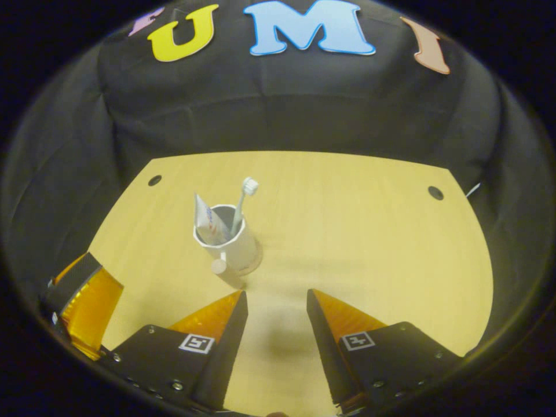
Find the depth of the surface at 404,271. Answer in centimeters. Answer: 27.4
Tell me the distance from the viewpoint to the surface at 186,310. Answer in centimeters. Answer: 25.8
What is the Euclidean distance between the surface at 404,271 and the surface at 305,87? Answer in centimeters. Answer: 59.5
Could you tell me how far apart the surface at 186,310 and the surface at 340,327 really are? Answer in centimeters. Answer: 29.7
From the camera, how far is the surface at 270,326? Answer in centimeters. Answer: 23.9
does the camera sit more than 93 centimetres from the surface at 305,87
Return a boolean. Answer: False
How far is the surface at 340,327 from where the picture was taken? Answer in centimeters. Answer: 8.2
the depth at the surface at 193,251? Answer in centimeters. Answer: 34.6
